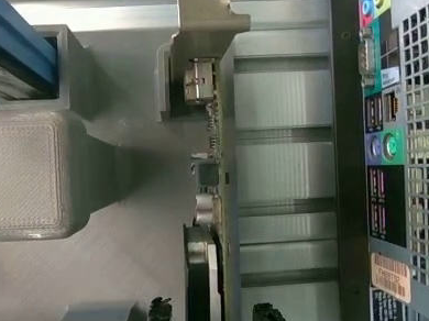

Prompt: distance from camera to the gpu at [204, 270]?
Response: 15.7 cm

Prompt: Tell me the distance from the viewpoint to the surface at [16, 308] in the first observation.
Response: 22.5 cm

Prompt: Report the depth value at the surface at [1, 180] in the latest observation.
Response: 9.0 cm

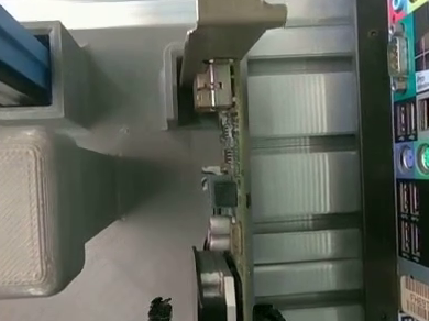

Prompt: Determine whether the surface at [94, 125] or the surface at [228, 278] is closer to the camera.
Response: the surface at [228, 278]

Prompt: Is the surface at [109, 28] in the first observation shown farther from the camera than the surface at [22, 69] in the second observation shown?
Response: yep

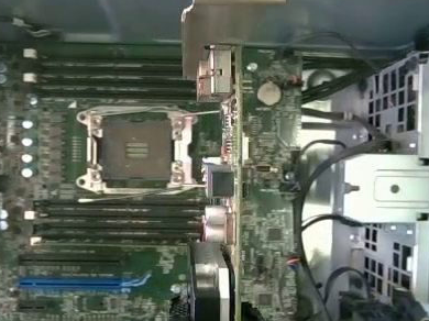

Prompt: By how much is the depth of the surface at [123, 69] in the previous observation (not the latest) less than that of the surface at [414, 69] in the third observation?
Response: 11.3 cm

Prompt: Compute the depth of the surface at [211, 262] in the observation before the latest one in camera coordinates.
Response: 14.3 cm

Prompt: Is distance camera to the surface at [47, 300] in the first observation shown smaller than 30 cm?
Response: yep

